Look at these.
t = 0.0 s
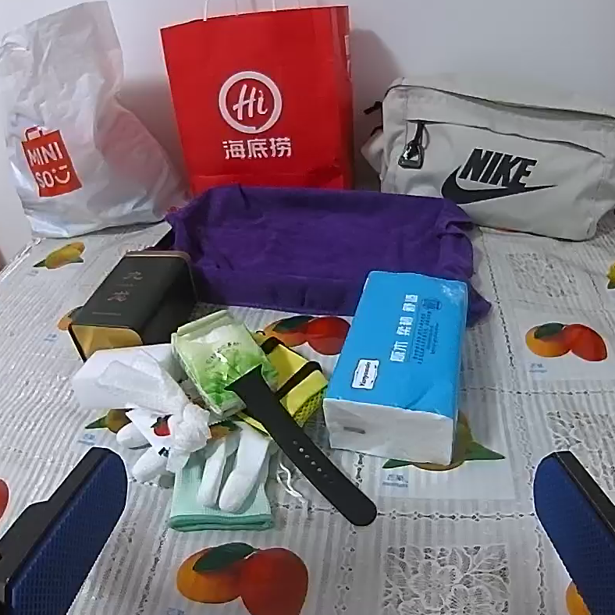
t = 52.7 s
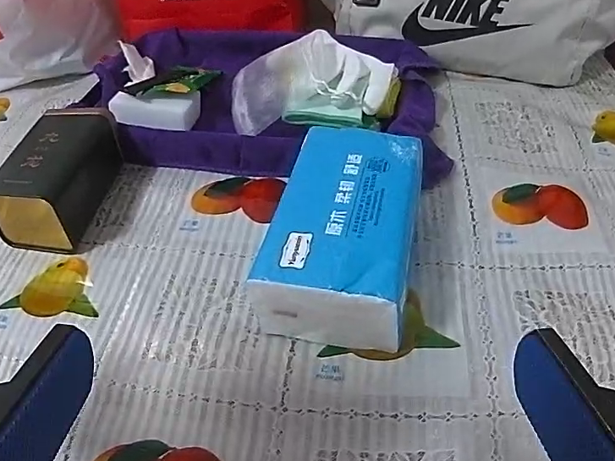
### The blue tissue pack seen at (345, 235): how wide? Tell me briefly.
0.089 m, roughly.

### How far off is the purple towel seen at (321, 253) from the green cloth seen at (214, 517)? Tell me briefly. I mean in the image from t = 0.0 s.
Around 0.342 m, point to point.

